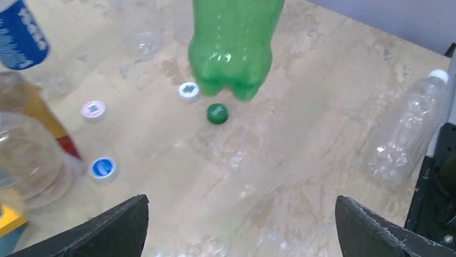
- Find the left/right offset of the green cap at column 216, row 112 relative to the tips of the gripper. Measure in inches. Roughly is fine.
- About 2 inches to the left.
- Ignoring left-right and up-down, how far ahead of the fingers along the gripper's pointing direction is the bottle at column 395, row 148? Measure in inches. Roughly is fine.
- The bottle at column 395, row 148 is 7 inches ahead.
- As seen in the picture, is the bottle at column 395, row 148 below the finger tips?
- No.
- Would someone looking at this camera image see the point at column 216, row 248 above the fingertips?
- No.
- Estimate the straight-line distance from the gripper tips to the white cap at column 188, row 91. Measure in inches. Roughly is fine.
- The fingertips are 14 inches from the white cap at column 188, row 91.
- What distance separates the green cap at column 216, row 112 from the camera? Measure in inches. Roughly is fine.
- I'd say 18 inches.
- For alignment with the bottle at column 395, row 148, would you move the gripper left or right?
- Right.
